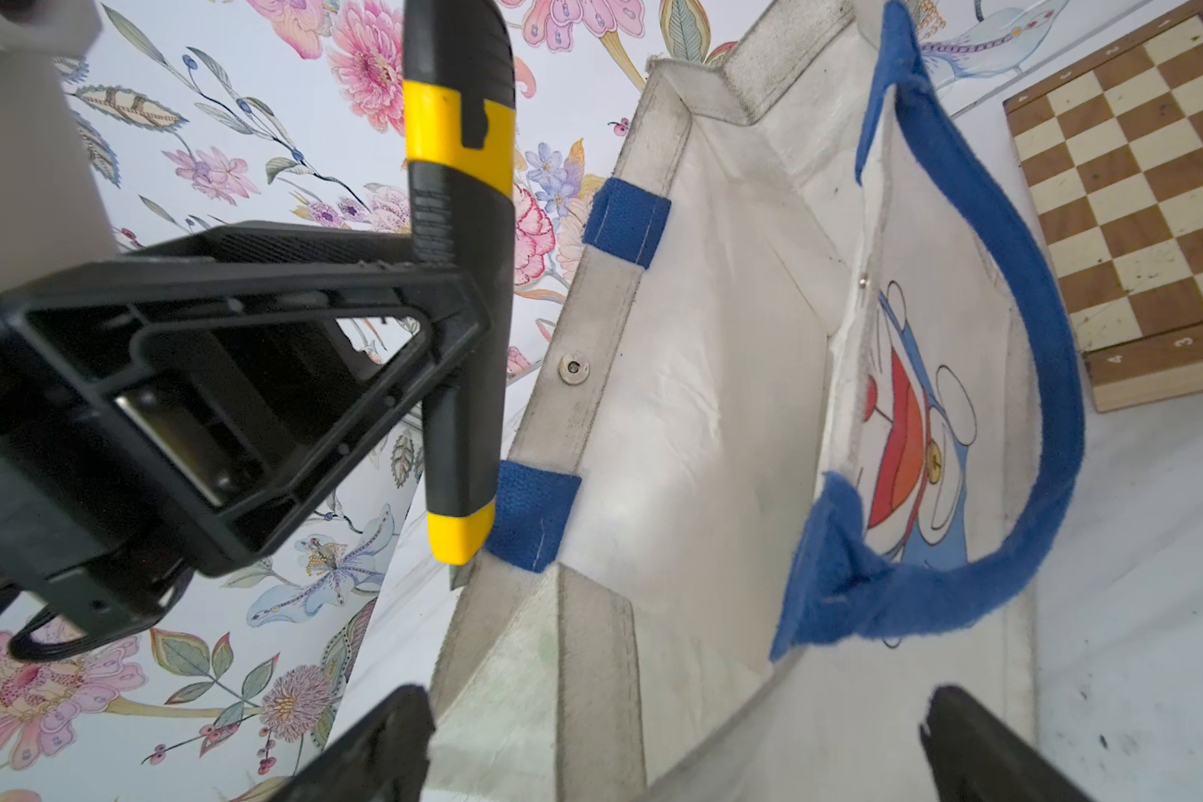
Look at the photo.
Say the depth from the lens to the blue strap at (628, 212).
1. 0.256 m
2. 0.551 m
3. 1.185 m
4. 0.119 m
1.

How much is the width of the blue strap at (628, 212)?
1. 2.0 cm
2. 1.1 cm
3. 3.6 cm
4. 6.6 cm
3.

